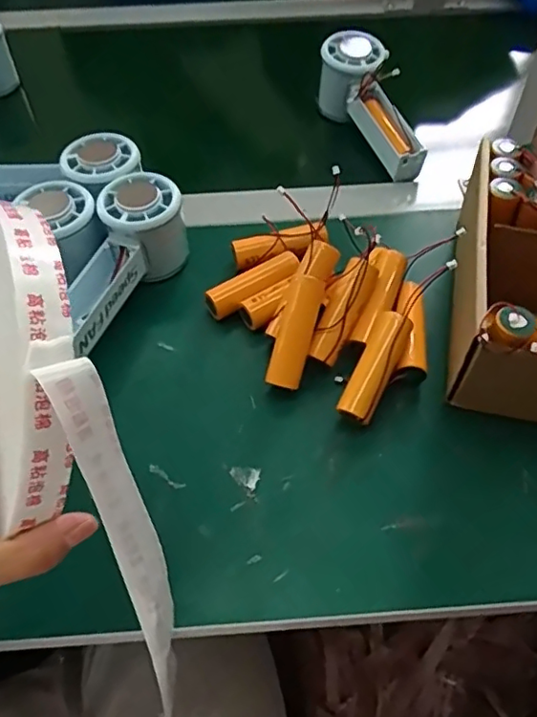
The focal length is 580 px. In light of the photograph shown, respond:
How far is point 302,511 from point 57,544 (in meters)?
0.145

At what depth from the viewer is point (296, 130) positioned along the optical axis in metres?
1.007

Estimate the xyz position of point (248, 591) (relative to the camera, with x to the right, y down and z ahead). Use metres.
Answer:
(-0.010, 0.123, 0.309)

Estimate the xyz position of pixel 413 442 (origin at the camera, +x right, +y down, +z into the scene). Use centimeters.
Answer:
(8.9, 5.2, 35.8)

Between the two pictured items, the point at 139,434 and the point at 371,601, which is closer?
the point at 371,601

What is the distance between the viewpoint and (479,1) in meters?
0.688

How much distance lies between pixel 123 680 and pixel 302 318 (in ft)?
0.975

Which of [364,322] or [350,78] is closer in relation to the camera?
[364,322]

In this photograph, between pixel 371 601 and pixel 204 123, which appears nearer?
pixel 371 601

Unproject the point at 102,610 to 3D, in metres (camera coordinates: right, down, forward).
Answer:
(-0.084, 0.128, 0.296)

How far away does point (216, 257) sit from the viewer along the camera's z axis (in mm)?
449

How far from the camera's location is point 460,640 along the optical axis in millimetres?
747

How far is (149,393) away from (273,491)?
0.345 ft

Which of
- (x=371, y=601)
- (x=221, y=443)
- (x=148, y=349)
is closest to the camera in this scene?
(x=371, y=601)

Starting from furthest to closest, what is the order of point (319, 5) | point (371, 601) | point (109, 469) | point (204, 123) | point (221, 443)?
point (204, 123)
point (319, 5)
point (221, 443)
point (371, 601)
point (109, 469)

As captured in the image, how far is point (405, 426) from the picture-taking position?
365 mm

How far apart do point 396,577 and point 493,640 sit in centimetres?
57.7

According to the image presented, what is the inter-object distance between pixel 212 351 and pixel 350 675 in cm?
54.4

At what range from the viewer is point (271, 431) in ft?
1.210

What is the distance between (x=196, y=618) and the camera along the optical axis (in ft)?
0.988

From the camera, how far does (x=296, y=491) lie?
340mm

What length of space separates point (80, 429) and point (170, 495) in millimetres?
143

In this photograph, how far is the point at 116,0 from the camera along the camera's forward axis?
707 millimetres
